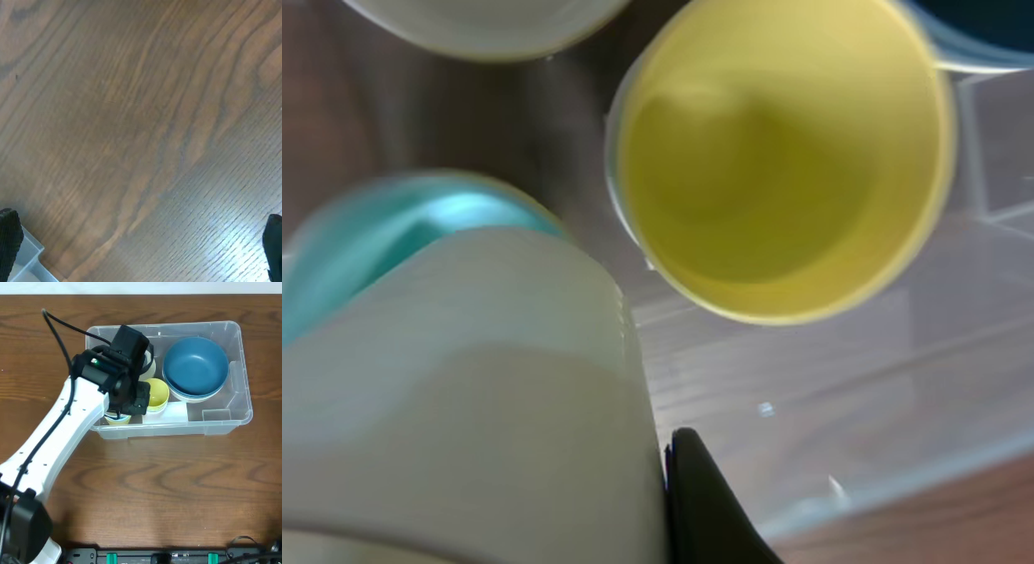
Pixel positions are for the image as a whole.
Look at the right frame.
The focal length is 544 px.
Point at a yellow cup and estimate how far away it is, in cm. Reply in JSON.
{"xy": [776, 137], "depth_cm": 19.2}
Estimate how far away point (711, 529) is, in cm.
6.1
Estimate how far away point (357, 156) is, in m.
0.23
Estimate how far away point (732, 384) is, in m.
0.27
